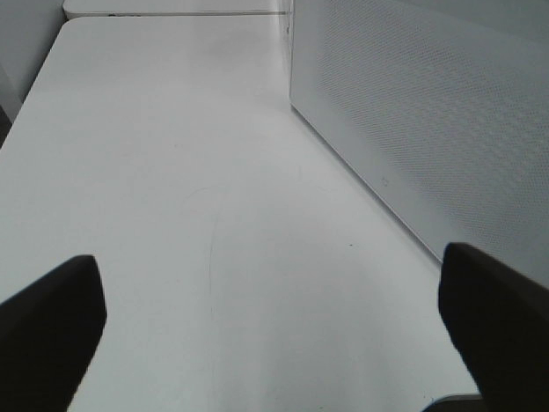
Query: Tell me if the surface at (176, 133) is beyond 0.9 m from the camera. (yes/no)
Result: No
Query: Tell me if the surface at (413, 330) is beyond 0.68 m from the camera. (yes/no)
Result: No
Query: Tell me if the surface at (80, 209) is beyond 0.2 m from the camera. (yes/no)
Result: Yes
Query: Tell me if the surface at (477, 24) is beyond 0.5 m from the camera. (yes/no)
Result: No
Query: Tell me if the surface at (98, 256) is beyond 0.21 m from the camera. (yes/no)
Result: Yes
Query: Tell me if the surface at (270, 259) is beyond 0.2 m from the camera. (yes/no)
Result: Yes
